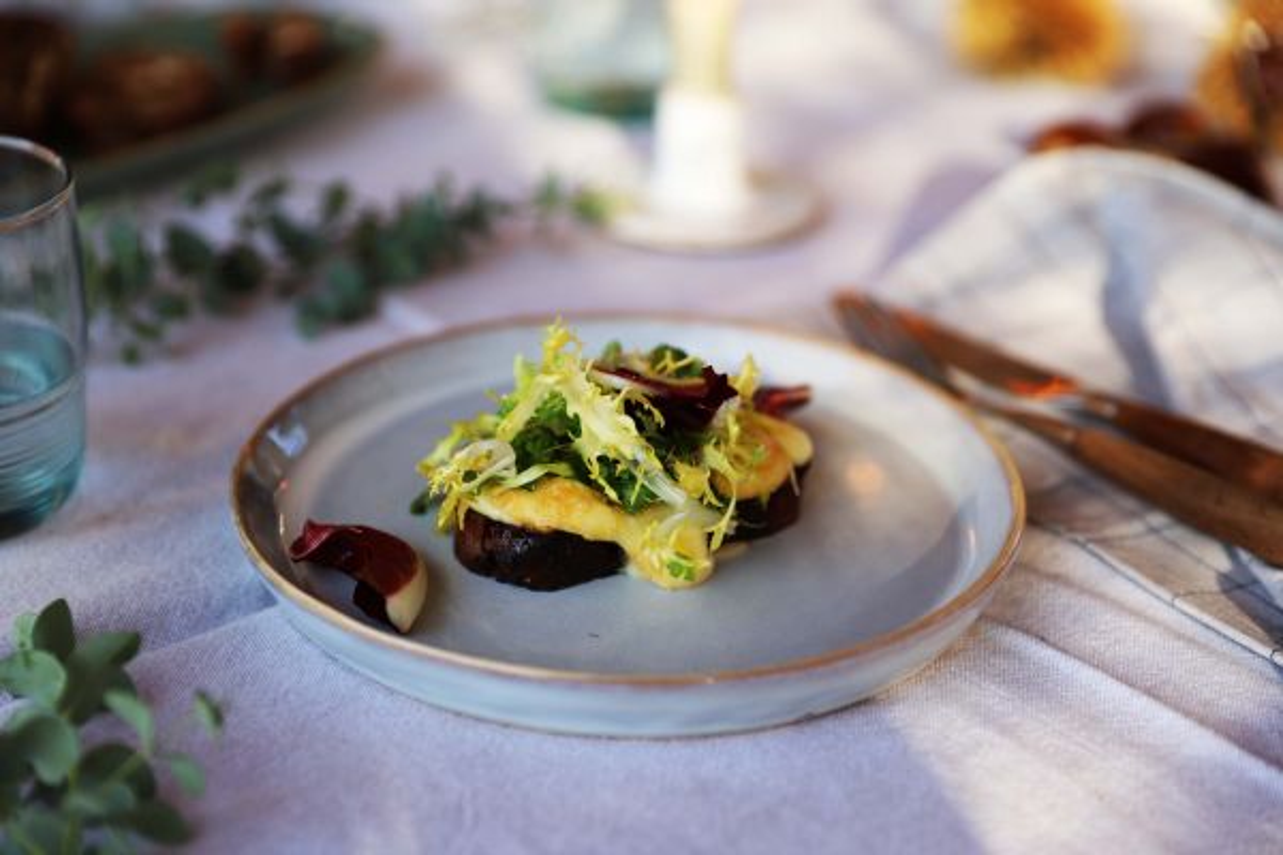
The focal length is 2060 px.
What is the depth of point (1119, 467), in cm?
65.9
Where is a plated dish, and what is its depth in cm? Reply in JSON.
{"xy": [631, 635], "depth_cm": 56.1}
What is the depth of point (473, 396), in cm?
69.3
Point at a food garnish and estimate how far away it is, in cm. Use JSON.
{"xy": [616, 464], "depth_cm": 58.3}
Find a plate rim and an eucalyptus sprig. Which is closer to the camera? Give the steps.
Plate rim: pixel (601, 676), depth: about 51.2 cm
Eucalyptus sprig: pixel (296, 251), depth: about 80.8 cm
Comparison: 51.2 < 80.8
Closer to the camera: plate rim
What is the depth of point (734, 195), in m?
0.880
